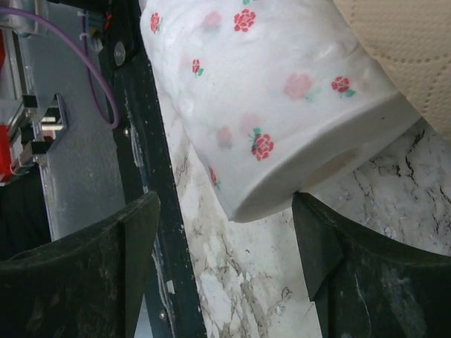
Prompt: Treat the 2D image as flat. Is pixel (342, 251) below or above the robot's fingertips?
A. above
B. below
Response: B.

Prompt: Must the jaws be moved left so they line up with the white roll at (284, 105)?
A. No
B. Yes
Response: A.

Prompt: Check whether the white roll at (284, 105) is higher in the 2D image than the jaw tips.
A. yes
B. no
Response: A.

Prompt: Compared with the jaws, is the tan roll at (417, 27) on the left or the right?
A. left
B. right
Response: B.

